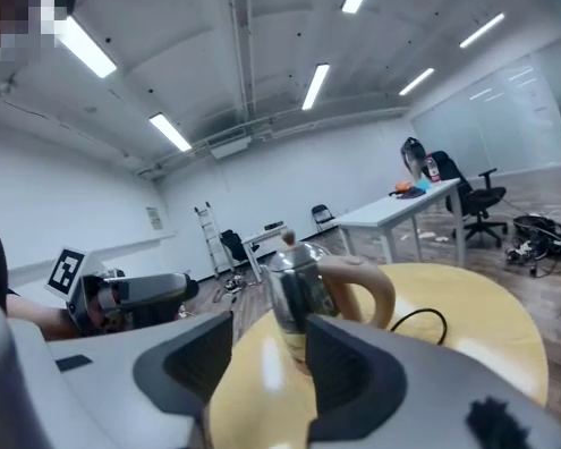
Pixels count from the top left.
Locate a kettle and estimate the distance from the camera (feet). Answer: (x=297, y=277), 0.8 ft
